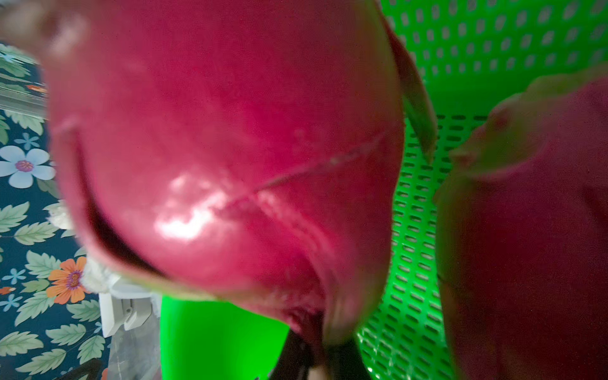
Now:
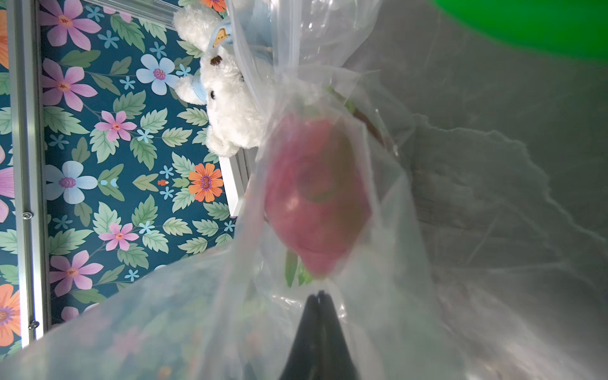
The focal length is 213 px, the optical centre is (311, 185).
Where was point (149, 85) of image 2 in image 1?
[6, 178]
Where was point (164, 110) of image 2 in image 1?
[25, 204]
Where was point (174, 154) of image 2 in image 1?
[30, 253]
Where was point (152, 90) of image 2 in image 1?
[10, 183]
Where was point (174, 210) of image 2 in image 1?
[18, 322]
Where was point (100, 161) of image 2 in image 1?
out of view
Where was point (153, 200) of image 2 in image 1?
out of view
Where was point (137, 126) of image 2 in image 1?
out of view
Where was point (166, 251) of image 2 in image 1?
out of view
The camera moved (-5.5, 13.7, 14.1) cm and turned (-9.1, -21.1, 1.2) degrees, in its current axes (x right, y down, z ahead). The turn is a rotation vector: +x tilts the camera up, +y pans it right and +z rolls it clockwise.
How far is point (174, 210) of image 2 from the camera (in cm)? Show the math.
In image 1: (18, 322)
Lens distortion: small, but non-square pixels can throw off triangulation
Depth ≈ 57.7 cm
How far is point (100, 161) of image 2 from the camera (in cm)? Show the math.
In image 1: out of view, so can't triangulate
Depth ≈ 49.3 cm
